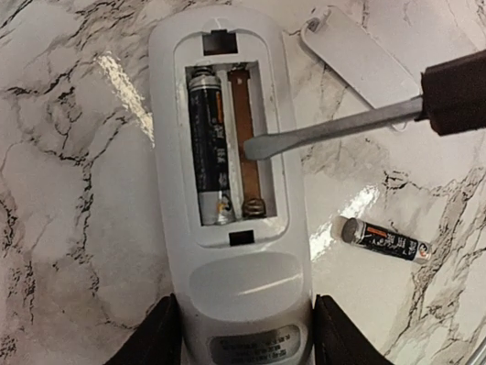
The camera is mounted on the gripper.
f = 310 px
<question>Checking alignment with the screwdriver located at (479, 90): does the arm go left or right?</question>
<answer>That's right.</answer>
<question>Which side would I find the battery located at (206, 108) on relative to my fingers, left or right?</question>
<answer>The battery located at (206, 108)? left.</answer>
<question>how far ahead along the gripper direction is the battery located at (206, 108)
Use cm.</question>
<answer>It's 1.9 cm.</answer>
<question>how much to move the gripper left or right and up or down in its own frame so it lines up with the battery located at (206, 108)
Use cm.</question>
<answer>Shift 1.2 cm left and 6.3 cm up.</answer>
